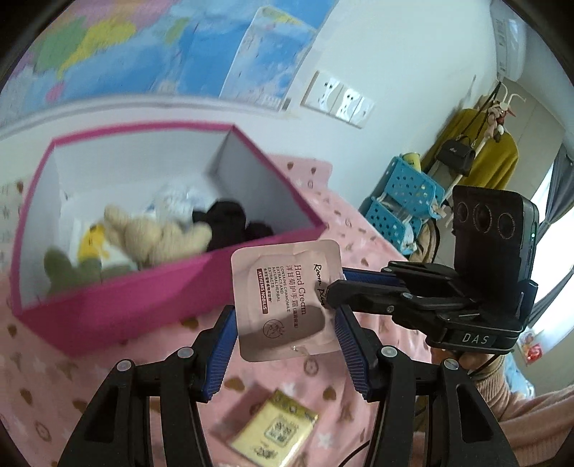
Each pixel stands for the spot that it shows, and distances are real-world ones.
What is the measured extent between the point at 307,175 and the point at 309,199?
0.08 meters

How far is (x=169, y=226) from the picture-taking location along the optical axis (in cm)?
18.5

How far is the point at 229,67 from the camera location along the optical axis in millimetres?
245

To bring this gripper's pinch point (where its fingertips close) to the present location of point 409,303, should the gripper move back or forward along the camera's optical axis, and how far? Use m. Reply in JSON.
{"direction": "back", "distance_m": 0.020}

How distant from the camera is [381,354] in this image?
0.242 ft

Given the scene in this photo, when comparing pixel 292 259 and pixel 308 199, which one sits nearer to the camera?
pixel 292 259

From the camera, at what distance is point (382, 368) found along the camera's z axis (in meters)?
0.07

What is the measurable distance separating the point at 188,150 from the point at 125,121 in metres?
0.12

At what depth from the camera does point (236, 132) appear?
0.998 feet

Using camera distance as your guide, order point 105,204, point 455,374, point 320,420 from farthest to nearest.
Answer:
point 105,204 → point 320,420 → point 455,374

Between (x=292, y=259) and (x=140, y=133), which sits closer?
(x=292, y=259)

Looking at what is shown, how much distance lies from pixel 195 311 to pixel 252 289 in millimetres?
115

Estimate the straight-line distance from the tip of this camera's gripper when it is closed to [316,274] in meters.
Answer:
0.03

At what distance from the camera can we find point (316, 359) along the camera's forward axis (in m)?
0.23

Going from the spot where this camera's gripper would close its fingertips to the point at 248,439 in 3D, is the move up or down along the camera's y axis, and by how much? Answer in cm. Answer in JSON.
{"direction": "down", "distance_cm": 11.9}

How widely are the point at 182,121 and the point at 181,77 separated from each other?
2.91 inches

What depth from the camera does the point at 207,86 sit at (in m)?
0.25

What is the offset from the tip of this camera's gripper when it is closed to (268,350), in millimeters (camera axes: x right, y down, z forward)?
(-10, 20, -16)

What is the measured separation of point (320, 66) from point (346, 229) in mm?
344

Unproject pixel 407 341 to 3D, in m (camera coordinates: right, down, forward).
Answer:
(0.195, 0.145, 0.304)

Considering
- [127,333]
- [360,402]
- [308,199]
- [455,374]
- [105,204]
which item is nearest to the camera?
[455,374]

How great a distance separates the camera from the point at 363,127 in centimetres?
53.5

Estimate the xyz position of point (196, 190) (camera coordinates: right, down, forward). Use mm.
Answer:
(-147, -99, 325)

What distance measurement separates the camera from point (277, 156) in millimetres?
445

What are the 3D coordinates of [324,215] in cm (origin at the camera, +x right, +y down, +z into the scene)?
(7.5, -7.5, 45.0)

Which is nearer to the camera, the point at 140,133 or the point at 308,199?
the point at 140,133

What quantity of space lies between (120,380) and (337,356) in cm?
24.4
